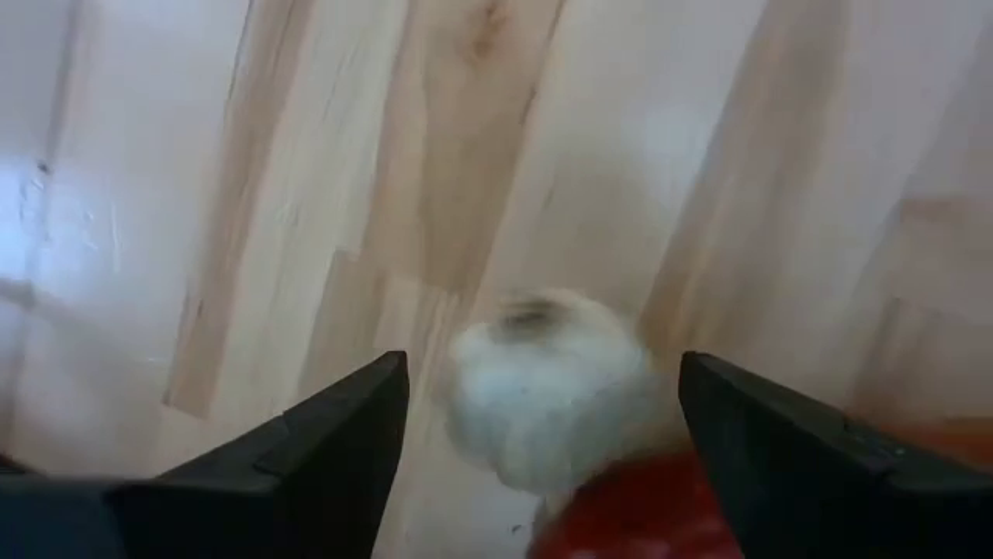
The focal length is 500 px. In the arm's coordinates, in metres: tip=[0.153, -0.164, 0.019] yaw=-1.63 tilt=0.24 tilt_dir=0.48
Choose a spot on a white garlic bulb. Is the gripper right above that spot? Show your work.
White garlic bulb: pixel (551, 390)
Spot straight below the gripper: (550, 346)
Error right in the picture ≈ 0.001 m
Error up in the picture ≈ -0.010 m
Picture right, in the arm's axes = (cos(yaw), sin(yaw)) = (cos(-1.63), sin(-1.63)) = (-0.059, -0.998)
Picture up, in the arm's axes = (-sin(yaw), cos(yaw)) = (0.998, -0.059)
Move = error right × picture right + error up × picture up = 0.001 × (-0.059, -0.998) + (-0.010) × (0.998, -0.059) = (-0.010, 0.000) m
Target = tip + move = (0.153, -0.164) + (-0.010, 0.000) = (0.143, -0.164) m
Length of the move = √((-0.010)² + 0.000²) = 0.010 m
Lined up (within 0.02 m)? 0.010 < 0.02, so yes
